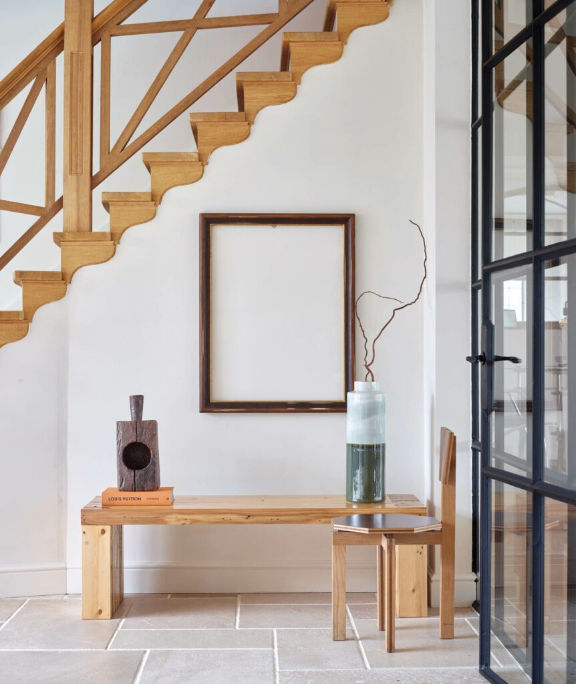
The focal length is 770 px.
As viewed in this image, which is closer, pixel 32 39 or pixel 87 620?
pixel 87 620

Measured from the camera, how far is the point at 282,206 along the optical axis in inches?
151

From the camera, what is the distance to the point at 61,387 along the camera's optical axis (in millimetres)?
3783

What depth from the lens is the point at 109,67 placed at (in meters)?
3.84

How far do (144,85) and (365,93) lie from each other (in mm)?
1661

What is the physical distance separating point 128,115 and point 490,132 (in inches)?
108

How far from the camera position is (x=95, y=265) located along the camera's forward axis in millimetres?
3789

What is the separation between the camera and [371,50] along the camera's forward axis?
3854 millimetres

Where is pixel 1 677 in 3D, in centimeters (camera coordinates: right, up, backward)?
(-102, -119, -274)

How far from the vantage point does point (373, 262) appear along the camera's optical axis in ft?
12.6

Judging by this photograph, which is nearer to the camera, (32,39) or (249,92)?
(249,92)

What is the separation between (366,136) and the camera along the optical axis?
3.86 m

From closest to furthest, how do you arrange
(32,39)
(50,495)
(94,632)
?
1. (94,632)
2. (50,495)
3. (32,39)

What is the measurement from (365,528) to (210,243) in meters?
1.61

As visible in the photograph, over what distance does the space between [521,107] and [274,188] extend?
1.50 meters

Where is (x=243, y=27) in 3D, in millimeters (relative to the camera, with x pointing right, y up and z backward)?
(-272, 1923, -4711)

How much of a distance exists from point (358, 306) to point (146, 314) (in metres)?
1.05

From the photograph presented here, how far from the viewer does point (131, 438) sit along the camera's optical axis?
3469 millimetres

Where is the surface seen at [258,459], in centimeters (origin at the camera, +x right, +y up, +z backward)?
(-15, -58, -380)

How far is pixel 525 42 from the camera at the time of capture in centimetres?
254

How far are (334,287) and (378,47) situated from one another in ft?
4.01

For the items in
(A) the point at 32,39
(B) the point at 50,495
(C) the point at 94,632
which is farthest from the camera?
(A) the point at 32,39
